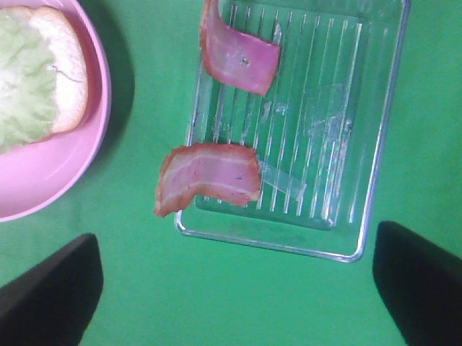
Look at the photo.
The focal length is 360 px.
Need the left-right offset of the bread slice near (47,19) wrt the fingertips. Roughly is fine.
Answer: Left: 13 centimeters.
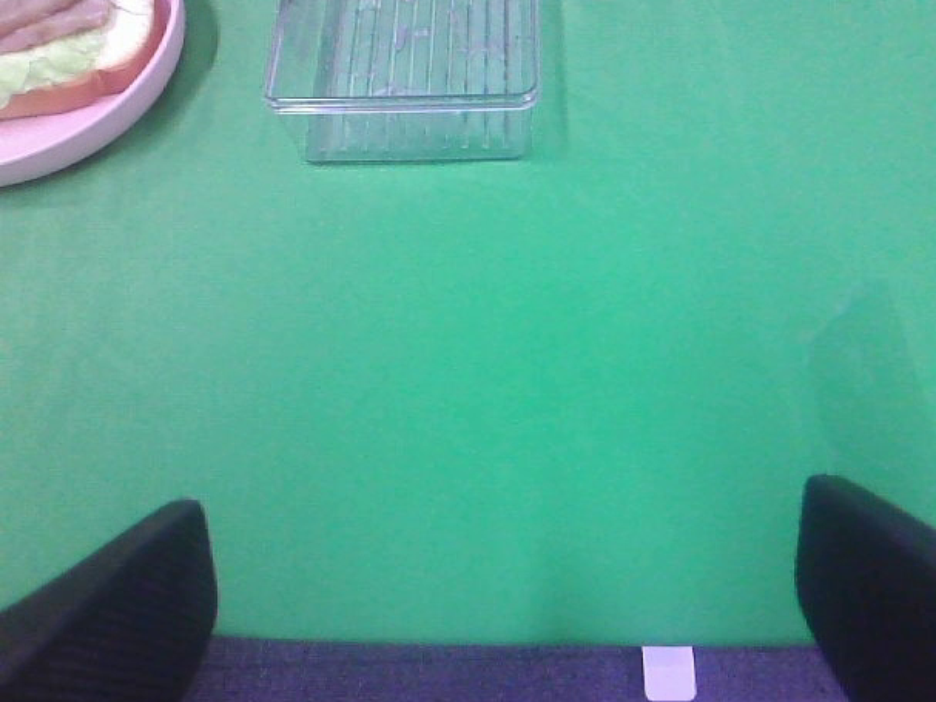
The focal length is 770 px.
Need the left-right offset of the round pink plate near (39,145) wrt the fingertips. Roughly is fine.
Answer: Left: 22 centimeters.
